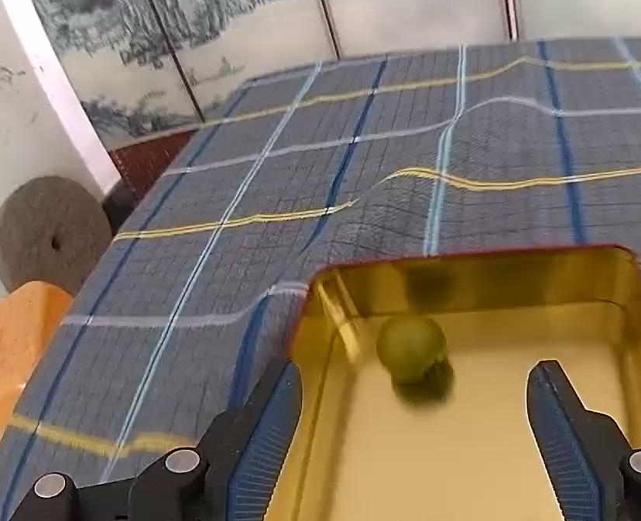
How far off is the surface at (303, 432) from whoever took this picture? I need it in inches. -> Roughly 9.4 in
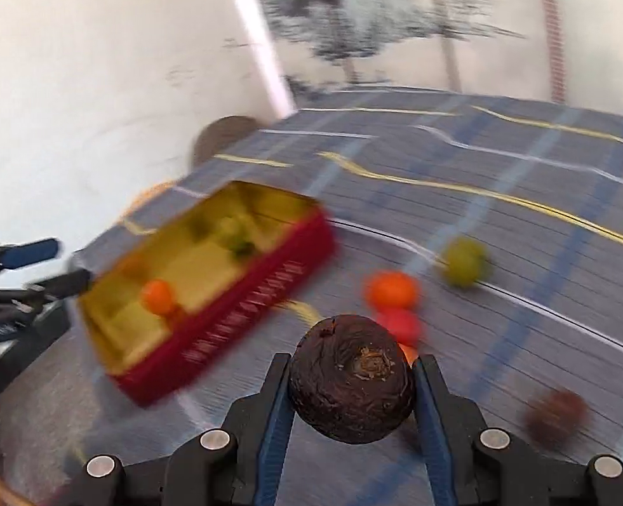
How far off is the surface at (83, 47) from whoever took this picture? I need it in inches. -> Roughly 52.4 in
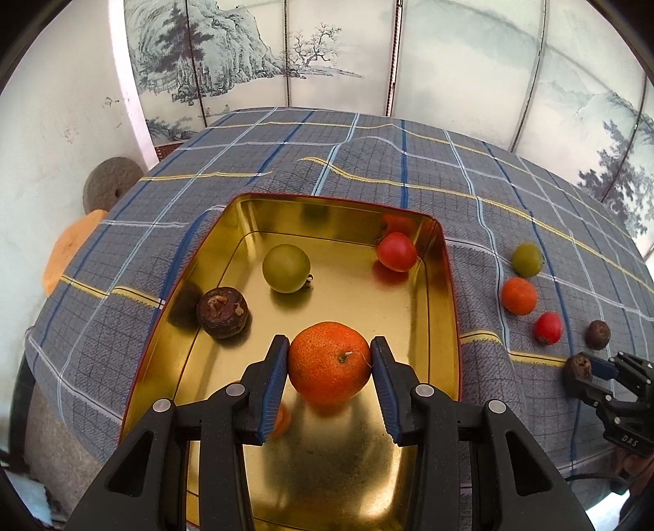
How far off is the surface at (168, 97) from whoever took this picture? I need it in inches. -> Roughly 35.6 in
